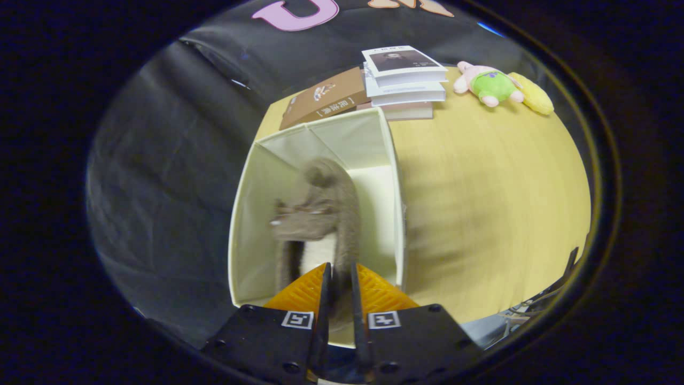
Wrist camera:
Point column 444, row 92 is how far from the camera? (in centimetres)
Around 25.7 cm.

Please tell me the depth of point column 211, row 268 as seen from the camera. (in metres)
Around 0.440 m.

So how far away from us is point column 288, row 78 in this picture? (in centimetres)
Around 59.2 cm.

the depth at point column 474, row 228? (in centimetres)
Around 23.5 cm.

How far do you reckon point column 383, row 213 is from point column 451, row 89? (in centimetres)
Around 45.1 cm.

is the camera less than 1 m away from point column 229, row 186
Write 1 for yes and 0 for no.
1

